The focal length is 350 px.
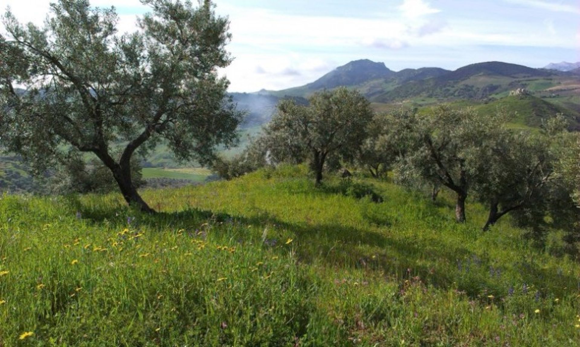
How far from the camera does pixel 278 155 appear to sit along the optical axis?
29.1 metres

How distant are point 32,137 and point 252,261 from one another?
8.75m

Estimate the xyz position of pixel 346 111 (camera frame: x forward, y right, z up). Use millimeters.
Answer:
(24250, 3966, 4367)

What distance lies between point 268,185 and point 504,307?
18.3m

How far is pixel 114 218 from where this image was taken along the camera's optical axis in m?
9.48

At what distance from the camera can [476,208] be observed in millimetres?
33719

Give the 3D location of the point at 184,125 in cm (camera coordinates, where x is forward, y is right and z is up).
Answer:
(1269, -388, 174)

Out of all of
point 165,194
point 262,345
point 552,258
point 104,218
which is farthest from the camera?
point 165,194

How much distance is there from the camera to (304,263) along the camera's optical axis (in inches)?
253

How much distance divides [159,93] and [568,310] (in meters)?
12.5

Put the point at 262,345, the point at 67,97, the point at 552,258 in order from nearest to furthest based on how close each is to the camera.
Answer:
the point at 262,345, the point at 67,97, the point at 552,258

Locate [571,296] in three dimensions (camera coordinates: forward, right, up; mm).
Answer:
(7672, 6246, -2727)

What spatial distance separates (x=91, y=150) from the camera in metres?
12.0

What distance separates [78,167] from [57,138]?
316cm

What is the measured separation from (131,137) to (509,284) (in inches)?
506

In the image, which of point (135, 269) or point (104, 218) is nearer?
point (135, 269)

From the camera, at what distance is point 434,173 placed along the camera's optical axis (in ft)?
77.9

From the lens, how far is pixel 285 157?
2916 centimetres

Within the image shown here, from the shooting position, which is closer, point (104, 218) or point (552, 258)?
point (104, 218)

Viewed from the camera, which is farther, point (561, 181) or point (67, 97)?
point (561, 181)

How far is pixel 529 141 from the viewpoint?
900 inches

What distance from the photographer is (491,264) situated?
1001cm

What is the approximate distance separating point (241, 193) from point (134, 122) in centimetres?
980
